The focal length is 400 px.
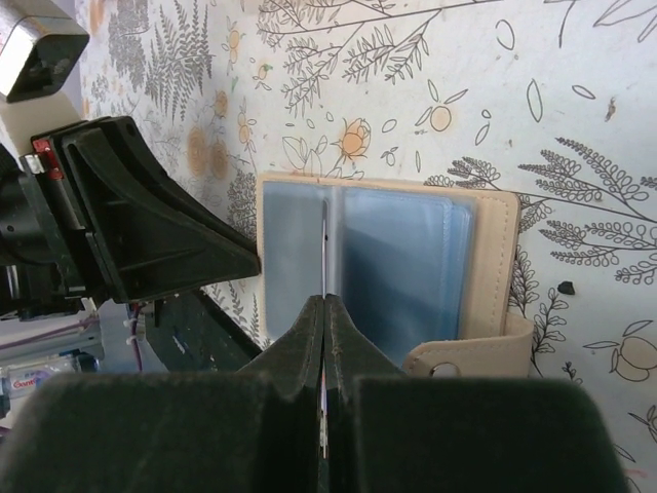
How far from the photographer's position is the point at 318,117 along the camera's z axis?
0.205 meters

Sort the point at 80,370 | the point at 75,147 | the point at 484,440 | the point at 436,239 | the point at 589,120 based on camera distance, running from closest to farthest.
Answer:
the point at 484,440
the point at 589,120
the point at 436,239
the point at 75,147
the point at 80,370

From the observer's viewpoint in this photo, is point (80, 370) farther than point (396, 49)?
Yes

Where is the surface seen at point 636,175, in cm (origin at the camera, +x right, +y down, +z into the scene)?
(8.3, -2.0, 10.8)

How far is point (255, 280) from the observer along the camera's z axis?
27.7 centimetres

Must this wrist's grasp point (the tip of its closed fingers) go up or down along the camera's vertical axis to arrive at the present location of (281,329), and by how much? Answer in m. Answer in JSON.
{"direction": "down", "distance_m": 0.028}

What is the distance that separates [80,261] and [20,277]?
0.262 metres

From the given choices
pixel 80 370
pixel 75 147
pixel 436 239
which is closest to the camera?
pixel 436 239

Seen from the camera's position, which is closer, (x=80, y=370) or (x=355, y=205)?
(x=355, y=205)

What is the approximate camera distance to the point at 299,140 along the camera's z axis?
0.723 feet

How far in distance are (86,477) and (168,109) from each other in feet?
1.258

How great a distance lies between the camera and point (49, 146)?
195mm

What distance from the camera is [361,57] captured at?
17.8 centimetres

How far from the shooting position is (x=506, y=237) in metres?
0.134

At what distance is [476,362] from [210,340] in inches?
11.29

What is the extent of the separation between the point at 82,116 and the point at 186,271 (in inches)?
22.54

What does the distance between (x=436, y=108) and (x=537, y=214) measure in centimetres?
5.5

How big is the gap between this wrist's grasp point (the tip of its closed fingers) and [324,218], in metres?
0.058

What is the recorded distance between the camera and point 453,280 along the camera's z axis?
0.145 meters

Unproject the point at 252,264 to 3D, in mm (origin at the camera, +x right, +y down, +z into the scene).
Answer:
(-47, 8, 248)

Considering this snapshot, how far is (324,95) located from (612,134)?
12.8 cm

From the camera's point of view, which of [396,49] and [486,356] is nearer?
[486,356]

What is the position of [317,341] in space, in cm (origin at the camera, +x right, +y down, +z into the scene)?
(-0.3, 2.2, 9.8)

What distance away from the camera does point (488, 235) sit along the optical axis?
0.451 ft

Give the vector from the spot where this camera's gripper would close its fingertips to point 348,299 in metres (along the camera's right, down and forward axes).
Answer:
(0.011, 0.003, 0.042)

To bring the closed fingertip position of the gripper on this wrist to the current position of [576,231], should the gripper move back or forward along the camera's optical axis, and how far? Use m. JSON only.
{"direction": "back", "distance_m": 0.028}

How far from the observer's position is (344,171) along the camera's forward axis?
196mm
